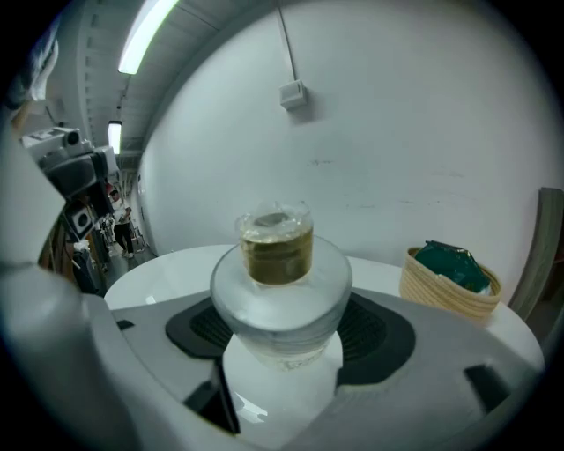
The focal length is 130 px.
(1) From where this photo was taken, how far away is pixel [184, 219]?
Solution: about 1016 mm
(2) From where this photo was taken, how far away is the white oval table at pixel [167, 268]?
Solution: about 439 mm
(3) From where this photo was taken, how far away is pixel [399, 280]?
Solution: about 266 mm
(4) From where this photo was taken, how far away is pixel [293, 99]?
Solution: about 366 mm
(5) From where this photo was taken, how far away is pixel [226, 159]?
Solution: about 623 mm
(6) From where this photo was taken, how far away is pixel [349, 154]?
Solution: about 377 mm
